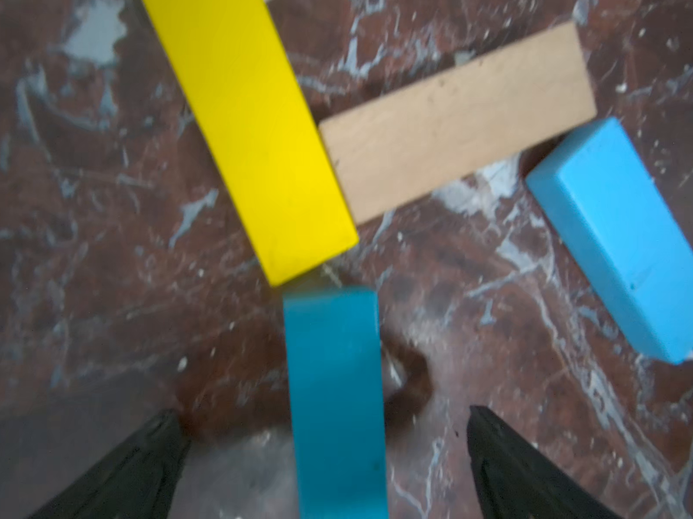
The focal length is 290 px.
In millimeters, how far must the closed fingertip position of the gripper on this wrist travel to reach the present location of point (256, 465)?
31

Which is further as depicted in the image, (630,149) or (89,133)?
(630,149)

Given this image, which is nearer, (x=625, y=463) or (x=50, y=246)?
(x=50, y=246)

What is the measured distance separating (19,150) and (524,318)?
181 millimetres

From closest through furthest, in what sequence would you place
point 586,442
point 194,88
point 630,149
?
point 194,88
point 630,149
point 586,442

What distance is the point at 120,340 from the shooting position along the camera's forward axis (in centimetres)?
8.8

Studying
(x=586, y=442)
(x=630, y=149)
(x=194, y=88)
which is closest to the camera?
(x=194, y=88)

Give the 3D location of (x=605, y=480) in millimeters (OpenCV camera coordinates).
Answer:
(111, 90, 136)

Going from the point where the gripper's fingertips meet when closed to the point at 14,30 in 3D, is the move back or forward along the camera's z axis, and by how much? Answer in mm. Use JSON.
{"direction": "back", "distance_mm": 19}

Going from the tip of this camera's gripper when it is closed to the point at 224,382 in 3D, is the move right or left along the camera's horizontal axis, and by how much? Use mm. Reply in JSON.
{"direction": "left", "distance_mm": 34}

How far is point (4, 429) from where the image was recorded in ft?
0.27

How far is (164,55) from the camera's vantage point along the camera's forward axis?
0.09 meters

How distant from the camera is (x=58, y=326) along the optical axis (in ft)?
0.28

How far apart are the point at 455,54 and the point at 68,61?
126 mm

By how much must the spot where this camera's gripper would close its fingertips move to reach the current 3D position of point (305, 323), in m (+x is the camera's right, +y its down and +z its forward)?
(-0.004, -0.032, -0.007)

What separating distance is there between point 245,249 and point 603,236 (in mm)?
125

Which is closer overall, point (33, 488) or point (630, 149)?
point (33, 488)

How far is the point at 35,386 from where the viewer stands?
0.08 meters

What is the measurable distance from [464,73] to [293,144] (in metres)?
0.06

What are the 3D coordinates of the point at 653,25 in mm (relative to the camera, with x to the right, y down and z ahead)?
(120, -86, 125)

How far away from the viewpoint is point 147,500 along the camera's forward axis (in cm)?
7.6

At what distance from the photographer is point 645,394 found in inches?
5.42

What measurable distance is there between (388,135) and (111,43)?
3.48 inches

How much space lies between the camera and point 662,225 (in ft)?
0.38

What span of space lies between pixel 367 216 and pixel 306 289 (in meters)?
0.03

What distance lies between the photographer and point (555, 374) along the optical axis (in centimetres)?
12.7

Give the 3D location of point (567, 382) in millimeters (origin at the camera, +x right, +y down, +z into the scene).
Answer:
(90, 47, 128)
